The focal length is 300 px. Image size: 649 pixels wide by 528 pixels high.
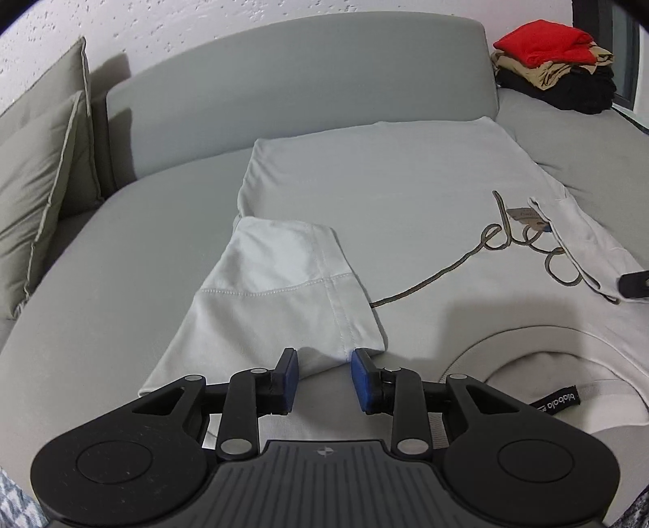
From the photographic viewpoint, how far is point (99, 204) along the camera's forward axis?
52.3 centimetres

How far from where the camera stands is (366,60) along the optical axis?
43.1cm

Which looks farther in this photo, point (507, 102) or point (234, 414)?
point (507, 102)

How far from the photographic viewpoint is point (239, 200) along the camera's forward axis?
0.321 meters

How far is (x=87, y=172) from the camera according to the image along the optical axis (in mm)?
491

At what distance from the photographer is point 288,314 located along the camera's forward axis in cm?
18.6

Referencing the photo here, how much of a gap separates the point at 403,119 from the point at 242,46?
345 mm

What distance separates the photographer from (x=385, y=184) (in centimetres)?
31.3

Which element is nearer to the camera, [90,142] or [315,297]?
[315,297]

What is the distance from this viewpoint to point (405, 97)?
45.6 centimetres

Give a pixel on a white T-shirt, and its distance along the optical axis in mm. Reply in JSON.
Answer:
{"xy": [385, 178], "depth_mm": 322}

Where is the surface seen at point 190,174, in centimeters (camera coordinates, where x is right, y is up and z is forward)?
(-23.0, 19.0, 44.7)

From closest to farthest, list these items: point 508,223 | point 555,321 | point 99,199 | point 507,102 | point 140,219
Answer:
1. point 555,321
2. point 508,223
3. point 140,219
4. point 507,102
5. point 99,199

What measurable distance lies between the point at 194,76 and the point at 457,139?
0.511 m

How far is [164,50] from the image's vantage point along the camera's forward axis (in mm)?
486

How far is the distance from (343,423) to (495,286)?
0.423ft

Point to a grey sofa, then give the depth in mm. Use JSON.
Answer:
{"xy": [121, 264], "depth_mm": 296}

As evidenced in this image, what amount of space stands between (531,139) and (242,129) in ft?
1.677

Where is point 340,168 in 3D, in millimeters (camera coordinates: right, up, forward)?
(17, 148, 356)
